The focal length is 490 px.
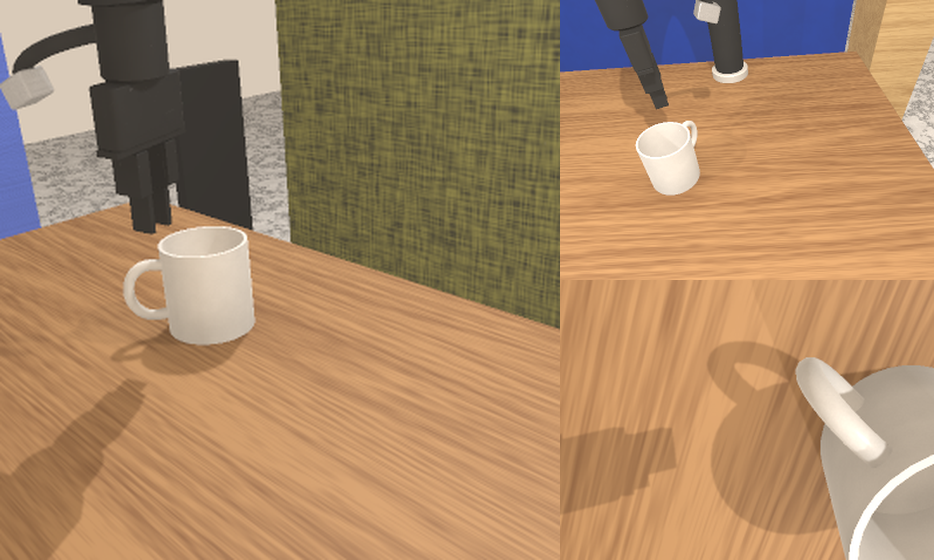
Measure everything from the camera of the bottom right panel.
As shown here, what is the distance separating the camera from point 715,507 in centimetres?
25.5

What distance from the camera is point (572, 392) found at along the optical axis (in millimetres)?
233

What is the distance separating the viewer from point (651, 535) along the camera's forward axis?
0.861 ft

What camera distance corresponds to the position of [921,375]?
0.209 m

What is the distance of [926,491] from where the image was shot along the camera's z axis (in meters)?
0.244

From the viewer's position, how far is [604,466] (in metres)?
0.247

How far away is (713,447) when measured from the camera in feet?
0.794

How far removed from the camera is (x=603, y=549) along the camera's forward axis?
267 mm
